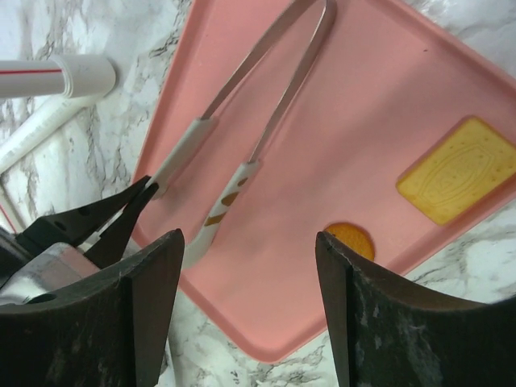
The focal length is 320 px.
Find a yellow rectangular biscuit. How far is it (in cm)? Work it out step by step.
Location: (473, 160)
Edge pixels: (437, 147), (481, 197)
Apparent span = sqrt((481 - 437)**2 + (197 - 147)**2) = 67 px
Real span ~ 3.6 cm
Distance from the camera = focal length * real span / apparent span = 320 * 3.6 / 67 = 17.2 cm
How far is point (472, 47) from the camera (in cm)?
15.6
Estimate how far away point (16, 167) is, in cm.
45.2
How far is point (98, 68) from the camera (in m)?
0.261
